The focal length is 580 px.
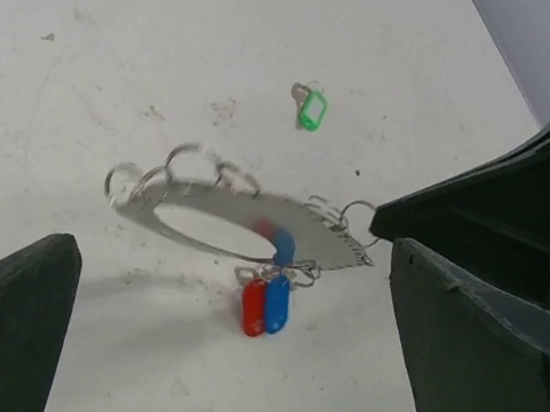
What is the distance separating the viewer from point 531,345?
0.081 m

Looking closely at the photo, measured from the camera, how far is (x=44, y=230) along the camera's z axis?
36.8cm

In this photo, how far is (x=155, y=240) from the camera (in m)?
0.411

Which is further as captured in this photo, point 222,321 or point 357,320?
point 357,320

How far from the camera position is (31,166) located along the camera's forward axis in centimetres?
38.0

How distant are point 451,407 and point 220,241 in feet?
1.118

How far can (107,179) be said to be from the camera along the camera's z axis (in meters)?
0.407

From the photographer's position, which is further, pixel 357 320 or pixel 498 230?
pixel 357 320

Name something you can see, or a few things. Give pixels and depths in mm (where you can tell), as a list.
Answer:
- keyring [149,212]
- blue key [279,298]: 427 mm

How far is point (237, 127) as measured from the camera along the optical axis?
19.50 inches

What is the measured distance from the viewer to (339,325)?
0.473 metres

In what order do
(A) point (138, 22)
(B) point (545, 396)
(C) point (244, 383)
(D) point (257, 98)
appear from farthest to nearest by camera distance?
(D) point (257, 98) > (A) point (138, 22) > (C) point (244, 383) > (B) point (545, 396)

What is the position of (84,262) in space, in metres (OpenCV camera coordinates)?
(-0.124, 0.037, 0.375)

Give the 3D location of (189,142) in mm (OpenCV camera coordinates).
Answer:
(-69, -51, 461)

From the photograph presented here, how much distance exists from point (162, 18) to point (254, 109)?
11.4 cm

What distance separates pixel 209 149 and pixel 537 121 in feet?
1.791

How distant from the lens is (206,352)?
398mm

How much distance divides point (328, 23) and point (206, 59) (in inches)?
7.37
